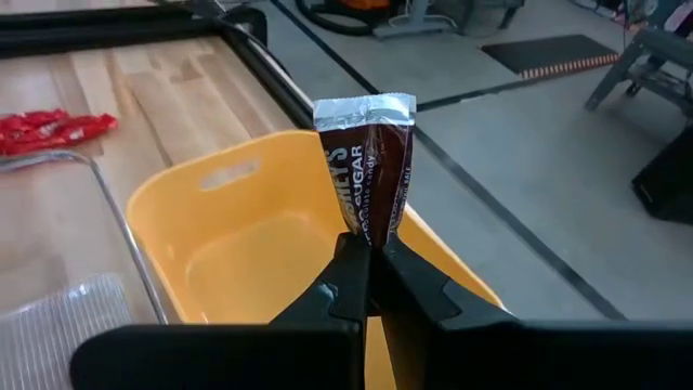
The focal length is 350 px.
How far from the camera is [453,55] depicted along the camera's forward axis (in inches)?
102.98

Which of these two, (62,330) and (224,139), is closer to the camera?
(62,330)

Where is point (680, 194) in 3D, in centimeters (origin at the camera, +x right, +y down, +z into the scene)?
(157.8, 0.3, 163.6)

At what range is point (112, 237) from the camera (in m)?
0.27

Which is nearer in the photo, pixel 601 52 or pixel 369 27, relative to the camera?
pixel 369 27

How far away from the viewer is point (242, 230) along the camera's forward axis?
0.920ft

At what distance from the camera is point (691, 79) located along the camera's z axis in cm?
247.9

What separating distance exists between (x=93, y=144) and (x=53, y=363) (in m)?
0.20

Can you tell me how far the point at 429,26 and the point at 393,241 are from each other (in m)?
3.04

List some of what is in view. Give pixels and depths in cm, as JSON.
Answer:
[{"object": "brown candy bar", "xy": [371, 172], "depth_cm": 9.4}, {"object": "yellow bin", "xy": [255, 234], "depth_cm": 28.3}]

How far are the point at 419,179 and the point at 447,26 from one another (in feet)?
5.98

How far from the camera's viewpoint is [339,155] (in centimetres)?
9.4

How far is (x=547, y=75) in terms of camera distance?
104.76 inches

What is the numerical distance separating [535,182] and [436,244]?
5.958ft

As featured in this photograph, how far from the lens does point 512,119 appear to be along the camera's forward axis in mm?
2145

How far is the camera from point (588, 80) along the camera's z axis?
2.73m

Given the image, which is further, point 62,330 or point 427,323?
point 62,330

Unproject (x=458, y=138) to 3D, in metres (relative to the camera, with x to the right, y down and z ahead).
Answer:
(0.623, -0.305, 1.922)
